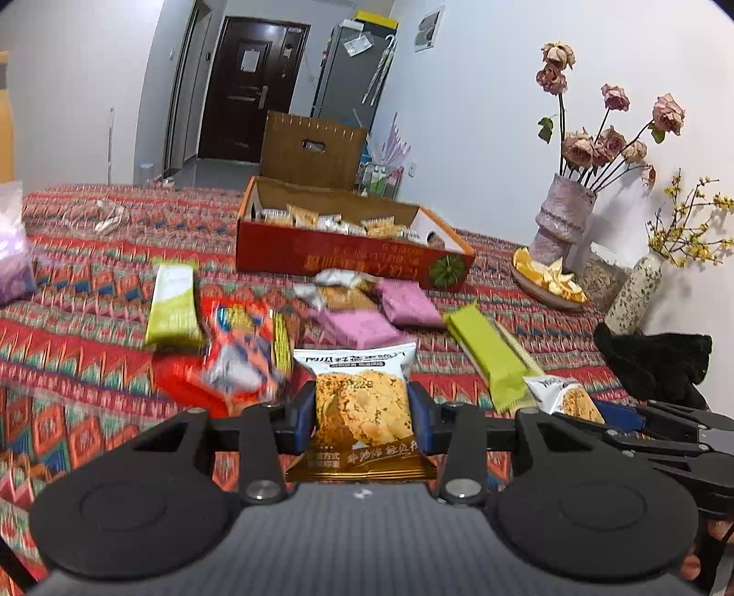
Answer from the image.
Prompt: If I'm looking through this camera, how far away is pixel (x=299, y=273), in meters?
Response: 0.422 m

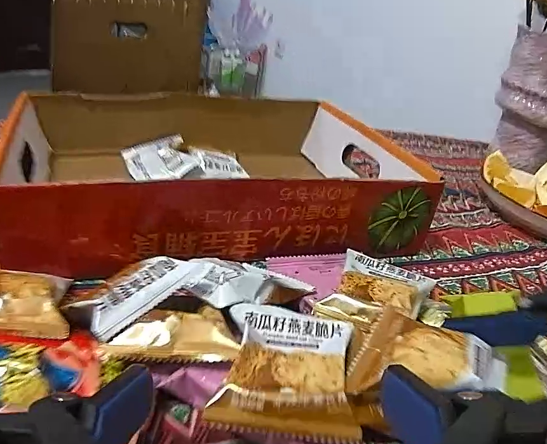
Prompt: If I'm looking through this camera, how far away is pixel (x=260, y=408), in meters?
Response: 0.174 m

